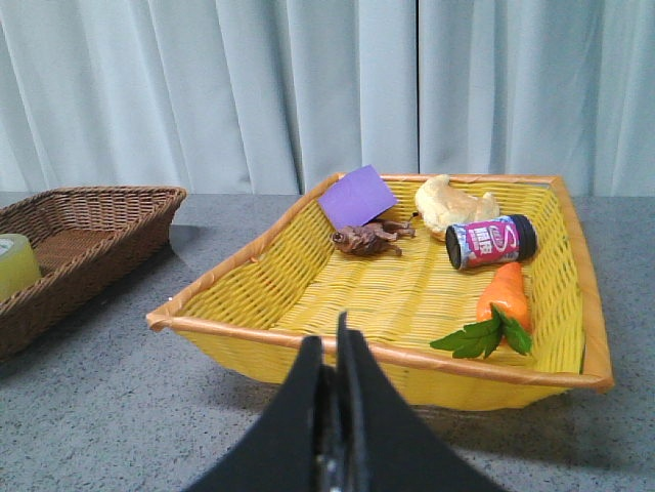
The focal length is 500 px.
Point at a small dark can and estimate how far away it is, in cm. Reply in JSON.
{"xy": [490, 243], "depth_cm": 50.6}
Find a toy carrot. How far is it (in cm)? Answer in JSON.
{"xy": [501, 301], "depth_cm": 38.5}
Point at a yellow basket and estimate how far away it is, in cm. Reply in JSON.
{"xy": [399, 297], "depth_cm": 49.0}
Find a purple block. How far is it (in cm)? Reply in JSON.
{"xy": [357, 196], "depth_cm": 58.7}
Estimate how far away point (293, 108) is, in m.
0.78
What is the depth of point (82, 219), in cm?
73.2
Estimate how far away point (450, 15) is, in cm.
66.0
